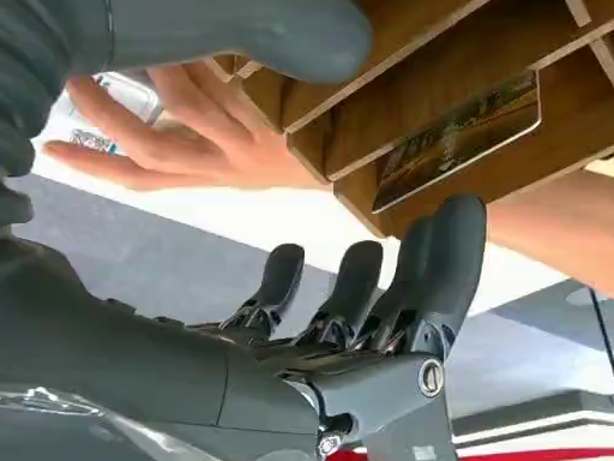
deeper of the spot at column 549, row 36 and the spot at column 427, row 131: the spot at column 427, row 131
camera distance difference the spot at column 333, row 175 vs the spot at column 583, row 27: 5cm
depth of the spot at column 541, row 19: 12cm
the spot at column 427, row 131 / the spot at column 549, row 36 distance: 4cm
